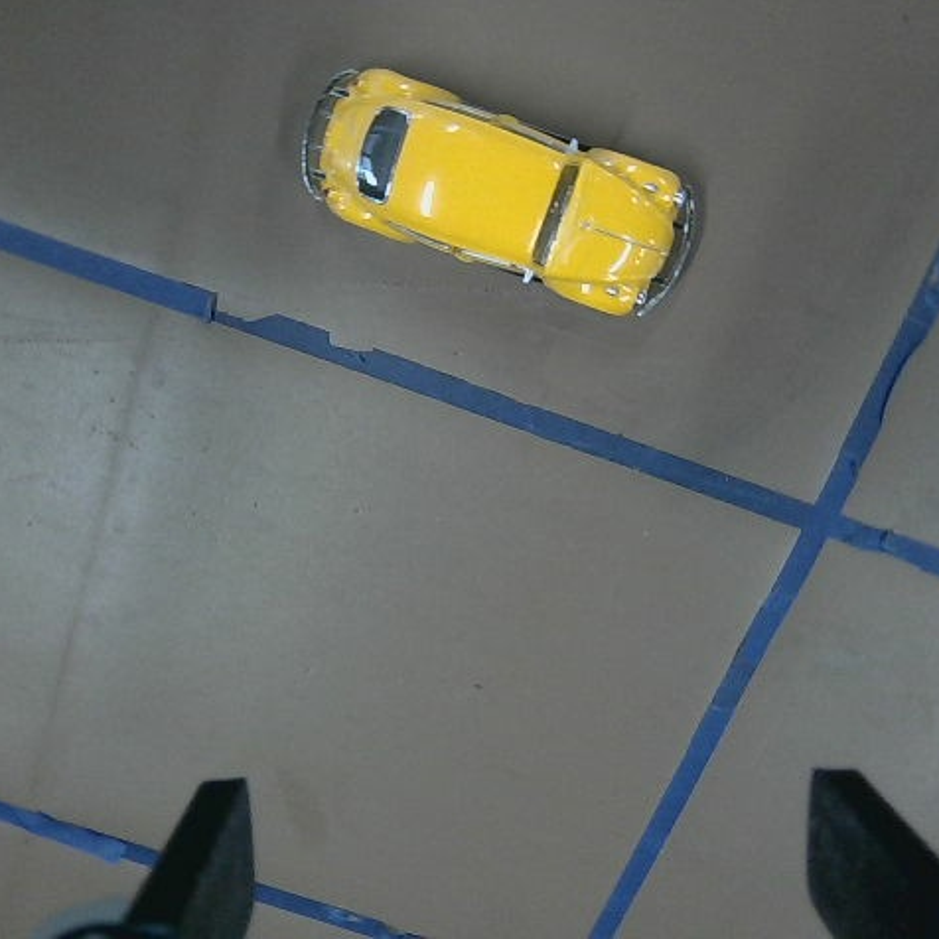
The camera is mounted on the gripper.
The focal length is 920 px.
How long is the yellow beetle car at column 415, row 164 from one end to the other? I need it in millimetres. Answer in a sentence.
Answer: It measures roughly 133 mm.
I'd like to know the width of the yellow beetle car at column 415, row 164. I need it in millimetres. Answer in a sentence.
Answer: My estimate is 42 mm.
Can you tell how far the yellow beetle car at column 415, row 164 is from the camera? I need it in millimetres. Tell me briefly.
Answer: Depth: 270 mm.
